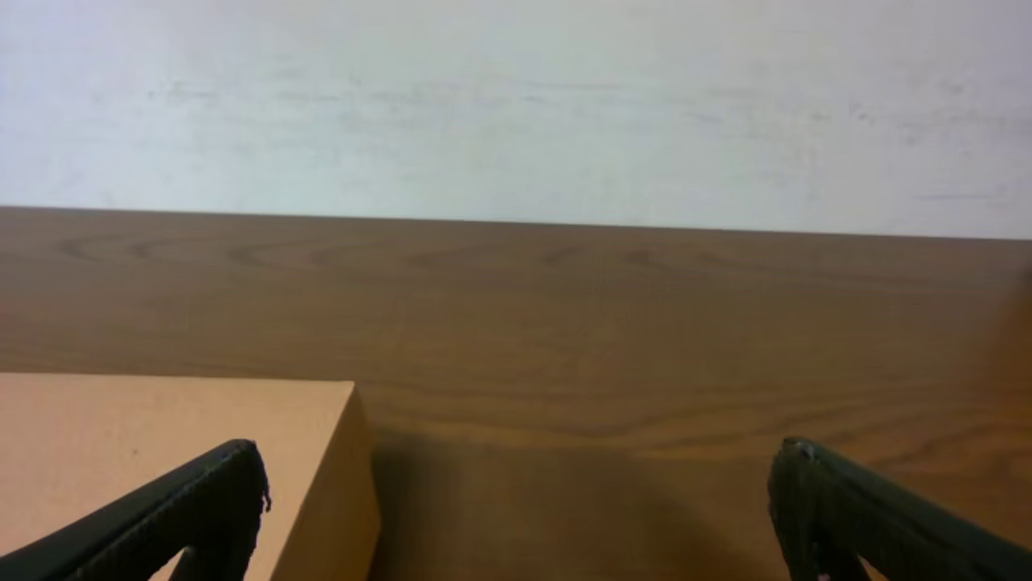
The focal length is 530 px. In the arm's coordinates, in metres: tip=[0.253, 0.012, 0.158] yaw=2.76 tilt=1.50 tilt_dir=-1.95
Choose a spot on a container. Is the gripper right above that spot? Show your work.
Container: at (178, 444)
Going straight down, the gripper lands: below the image
Offset right in the image ≈ -0.130 m
Offset up in the image ≈ 0.078 m
Image right, in the arm's axes = (cos(yaw), sin(yaw)) = (cos(2.76), sin(2.76)) = (-0.928, 0.372)
Image up, in the arm's axes = (-sin(yaw), cos(yaw)) = (-0.372, -0.928)
Move = offset right * image right + offset up * image up = -0.130 * (-0.928, 0.372) + 0.078 * (-0.372, -0.928) = (0.092, -0.121) m
New position = tip + move = (0.253, 0.012) + (0.092, -0.121) = (0.345, -0.109) m
Length of the move = sqrt(0.092^2 + (-0.121)^2) = 0.152 m
Lined up (within 0.02 m)? 0.152 >= 0.02, so no
